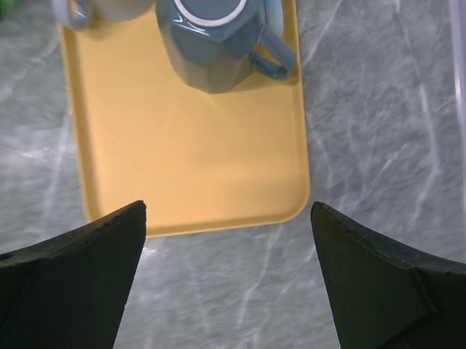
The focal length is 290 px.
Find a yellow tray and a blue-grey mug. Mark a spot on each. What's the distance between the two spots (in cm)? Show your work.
Yellow tray: pixel (212, 161), depth: about 29.1 cm
Blue-grey mug: pixel (212, 36), depth: about 17.9 cm
Difference across the image: about 7.5 cm
Depth difference = 29.1 - 17.9 = 11.2 cm
Distance = sqrt(difference across the image^2 + depth difference^2) = sqrt(7.5^2 + 11.2^2) = 13.5 cm
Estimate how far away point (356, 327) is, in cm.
9.3
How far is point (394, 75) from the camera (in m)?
0.30
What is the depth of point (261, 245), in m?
0.30
